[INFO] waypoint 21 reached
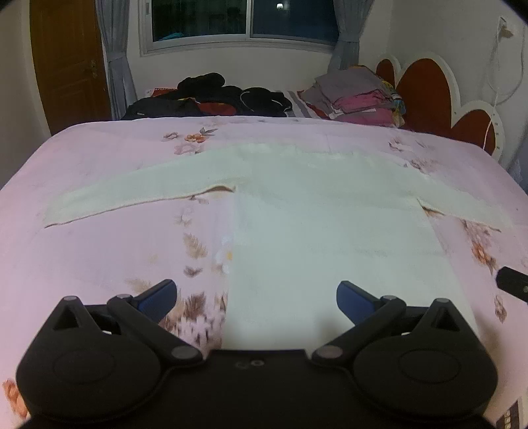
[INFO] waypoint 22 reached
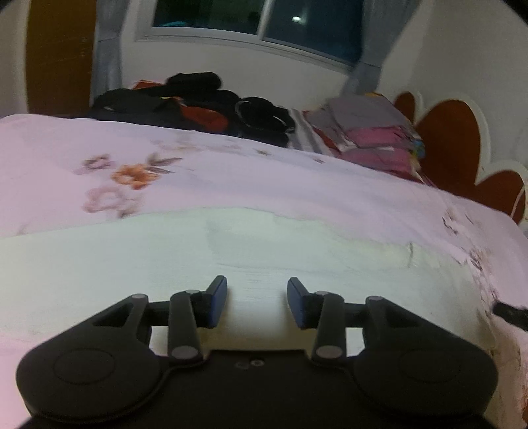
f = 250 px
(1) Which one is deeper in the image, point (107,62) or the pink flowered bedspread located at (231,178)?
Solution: Point (107,62).
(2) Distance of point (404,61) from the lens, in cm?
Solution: 135.9 cm.
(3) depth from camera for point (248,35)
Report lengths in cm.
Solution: 133.5 cm.
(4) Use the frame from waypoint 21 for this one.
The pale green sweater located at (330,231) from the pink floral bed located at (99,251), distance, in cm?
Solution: 35.5 cm.
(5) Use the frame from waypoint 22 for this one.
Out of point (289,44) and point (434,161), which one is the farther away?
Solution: Point (289,44).
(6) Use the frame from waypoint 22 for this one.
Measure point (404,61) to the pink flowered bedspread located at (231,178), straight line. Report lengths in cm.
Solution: 199.2 cm.
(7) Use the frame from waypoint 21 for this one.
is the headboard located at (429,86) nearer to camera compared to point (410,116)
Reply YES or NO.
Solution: YES.
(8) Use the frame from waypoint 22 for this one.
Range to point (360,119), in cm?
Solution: 124.9 cm.
